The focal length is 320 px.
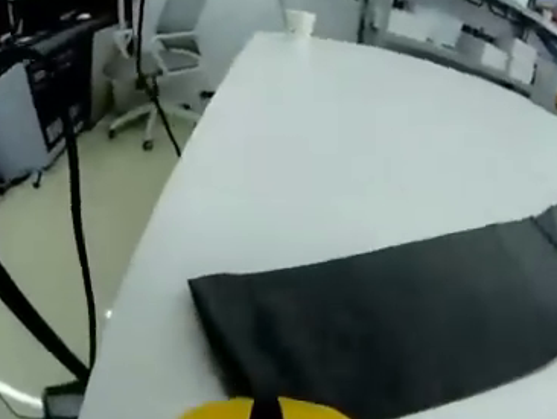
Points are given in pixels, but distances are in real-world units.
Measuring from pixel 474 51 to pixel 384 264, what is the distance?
2491 mm

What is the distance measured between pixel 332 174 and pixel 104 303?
3.377ft

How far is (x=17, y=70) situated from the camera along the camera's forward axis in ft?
3.63

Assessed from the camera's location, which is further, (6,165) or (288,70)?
(6,165)

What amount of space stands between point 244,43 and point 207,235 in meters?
2.43

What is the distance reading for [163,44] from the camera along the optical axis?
1643 mm

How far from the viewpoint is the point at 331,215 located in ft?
0.74

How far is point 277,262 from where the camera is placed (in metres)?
0.19

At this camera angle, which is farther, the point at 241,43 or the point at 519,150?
the point at 241,43

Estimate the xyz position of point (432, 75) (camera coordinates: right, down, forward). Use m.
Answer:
(0.373, -0.334, 0.674)

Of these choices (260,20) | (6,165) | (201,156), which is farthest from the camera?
(260,20)

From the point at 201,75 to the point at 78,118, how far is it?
1.00m

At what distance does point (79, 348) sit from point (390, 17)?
7.377 ft

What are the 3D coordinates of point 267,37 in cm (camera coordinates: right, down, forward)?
(-2.3, -43.8, 73.8)

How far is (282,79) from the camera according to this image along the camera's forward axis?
45.5 cm

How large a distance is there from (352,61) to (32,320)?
744 millimetres

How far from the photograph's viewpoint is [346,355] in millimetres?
143

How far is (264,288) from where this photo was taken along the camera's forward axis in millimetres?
170

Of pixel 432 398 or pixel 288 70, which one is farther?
pixel 288 70

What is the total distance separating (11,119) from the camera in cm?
125.2

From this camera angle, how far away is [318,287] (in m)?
0.17

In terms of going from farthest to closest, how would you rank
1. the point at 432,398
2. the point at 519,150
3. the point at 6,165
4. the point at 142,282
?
the point at 6,165 > the point at 519,150 > the point at 142,282 > the point at 432,398

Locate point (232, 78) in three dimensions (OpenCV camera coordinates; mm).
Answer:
(-65, -194, 447)
